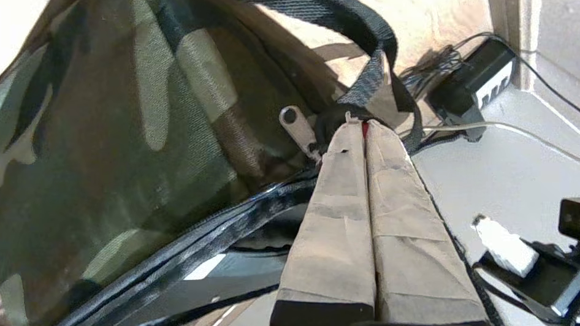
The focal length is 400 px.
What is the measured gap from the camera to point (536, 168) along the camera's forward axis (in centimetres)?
75.0

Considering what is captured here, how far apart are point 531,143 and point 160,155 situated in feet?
2.610

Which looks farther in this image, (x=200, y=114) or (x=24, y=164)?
(x=24, y=164)

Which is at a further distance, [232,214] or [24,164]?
[24,164]

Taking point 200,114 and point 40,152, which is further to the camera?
point 40,152

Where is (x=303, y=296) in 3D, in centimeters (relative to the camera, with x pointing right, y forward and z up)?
(0.3, 7.4, -2.5)

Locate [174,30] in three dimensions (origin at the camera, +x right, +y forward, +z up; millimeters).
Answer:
(-54, 189, 62)

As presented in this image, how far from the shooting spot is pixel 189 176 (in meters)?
0.182

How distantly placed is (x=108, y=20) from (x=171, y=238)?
119mm

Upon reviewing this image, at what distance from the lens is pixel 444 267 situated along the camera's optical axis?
79mm

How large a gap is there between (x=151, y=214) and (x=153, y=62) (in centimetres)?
7.1

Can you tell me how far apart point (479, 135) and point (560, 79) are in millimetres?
216

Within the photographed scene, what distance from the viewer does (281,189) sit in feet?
0.553

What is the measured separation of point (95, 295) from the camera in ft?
0.662

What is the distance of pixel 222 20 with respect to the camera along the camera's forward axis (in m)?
0.192

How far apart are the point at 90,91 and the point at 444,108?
562 millimetres

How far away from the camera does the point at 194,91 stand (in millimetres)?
182

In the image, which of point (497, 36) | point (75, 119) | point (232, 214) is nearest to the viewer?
point (232, 214)

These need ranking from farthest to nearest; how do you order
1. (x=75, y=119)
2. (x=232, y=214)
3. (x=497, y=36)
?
(x=497, y=36) > (x=75, y=119) > (x=232, y=214)

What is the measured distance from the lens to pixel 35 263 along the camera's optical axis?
0.232 meters

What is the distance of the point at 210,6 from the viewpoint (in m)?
0.195

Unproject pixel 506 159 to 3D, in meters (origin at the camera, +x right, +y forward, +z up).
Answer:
(0.444, 0.783, 0.009)

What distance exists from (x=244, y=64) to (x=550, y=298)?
0.367m
